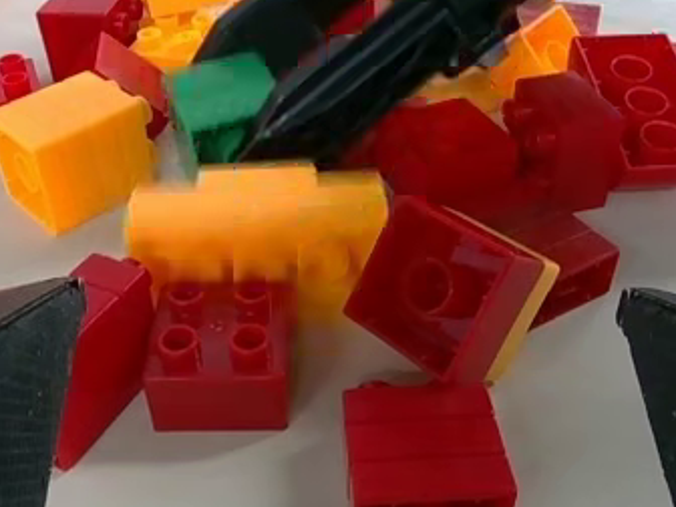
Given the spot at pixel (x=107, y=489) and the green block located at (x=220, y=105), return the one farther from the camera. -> The green block located at (x=220, y=105).
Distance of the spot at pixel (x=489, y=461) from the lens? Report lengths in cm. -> 15.6cm.
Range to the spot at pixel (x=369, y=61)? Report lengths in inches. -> 7.9in.
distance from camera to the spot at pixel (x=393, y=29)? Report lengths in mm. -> 201mm.
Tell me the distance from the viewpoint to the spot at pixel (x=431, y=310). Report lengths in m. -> 0.178m.
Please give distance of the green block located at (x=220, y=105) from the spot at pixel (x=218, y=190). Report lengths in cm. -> 4.2cm.
